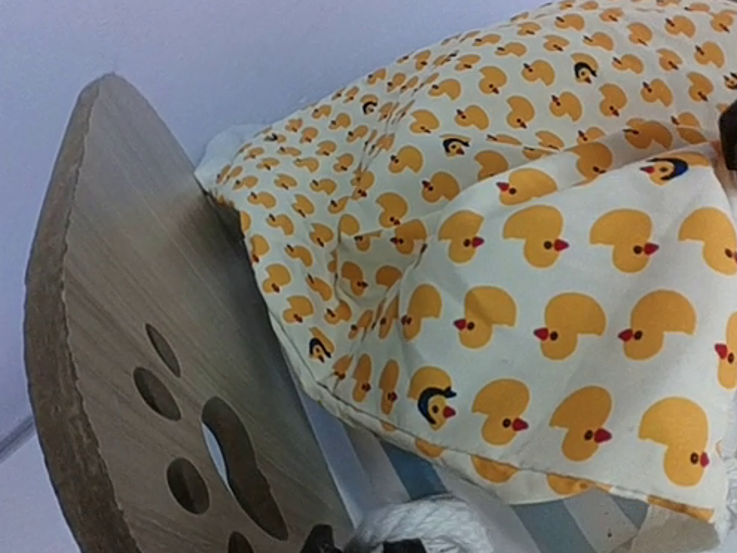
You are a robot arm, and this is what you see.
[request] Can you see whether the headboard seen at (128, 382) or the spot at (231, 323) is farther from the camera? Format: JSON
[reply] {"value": "spot at (231, 323)"}
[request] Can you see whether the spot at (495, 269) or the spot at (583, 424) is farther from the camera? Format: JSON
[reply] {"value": "spot at (495, 269)"}
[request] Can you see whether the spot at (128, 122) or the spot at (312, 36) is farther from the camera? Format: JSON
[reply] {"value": "spot at (312, 36)"}
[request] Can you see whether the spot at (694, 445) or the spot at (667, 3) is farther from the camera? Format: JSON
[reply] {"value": "spot at (667, 3)"}
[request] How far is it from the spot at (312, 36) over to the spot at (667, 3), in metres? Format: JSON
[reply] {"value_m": 0.348}
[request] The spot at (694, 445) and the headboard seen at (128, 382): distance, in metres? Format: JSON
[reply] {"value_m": 0.119}
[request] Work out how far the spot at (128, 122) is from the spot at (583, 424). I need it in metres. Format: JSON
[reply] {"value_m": 0.232}
